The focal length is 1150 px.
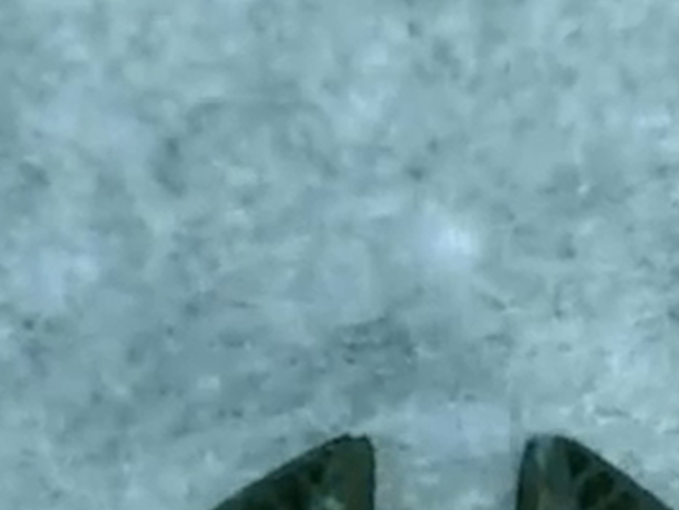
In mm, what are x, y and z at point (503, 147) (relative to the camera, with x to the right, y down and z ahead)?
(15, -10, 105)

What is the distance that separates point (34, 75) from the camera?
0.107m

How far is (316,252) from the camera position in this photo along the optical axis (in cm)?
11.2

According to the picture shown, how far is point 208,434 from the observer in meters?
0.123

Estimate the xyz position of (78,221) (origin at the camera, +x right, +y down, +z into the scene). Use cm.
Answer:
(-2.5, -0.3, 11.3)

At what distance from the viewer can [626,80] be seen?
101 mm

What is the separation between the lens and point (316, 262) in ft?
0.368

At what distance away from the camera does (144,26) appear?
10.4cm

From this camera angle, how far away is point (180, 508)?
0.128m

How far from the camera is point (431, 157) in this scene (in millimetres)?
106

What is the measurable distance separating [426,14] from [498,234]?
22mm

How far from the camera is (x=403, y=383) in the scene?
0.388ft

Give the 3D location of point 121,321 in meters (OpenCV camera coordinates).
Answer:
(-0.021, 0.007, 0.117)

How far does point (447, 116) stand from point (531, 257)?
17 millimetres

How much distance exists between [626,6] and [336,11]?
25mm

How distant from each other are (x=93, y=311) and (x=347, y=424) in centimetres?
2.8

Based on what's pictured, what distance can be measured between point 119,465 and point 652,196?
0.205 ft

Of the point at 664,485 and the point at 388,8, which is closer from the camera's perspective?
the point at 388,8
